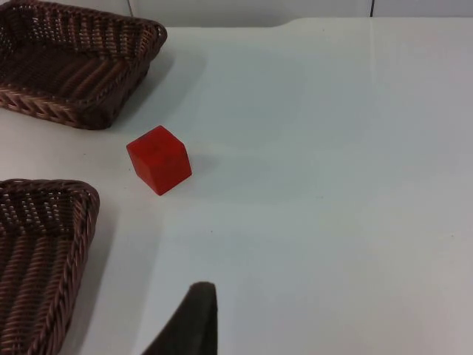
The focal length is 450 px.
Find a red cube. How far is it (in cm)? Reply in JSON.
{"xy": [158, 154], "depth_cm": 48.7}
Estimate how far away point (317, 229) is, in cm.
46.3
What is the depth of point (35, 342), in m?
0.343
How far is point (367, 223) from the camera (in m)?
0.462
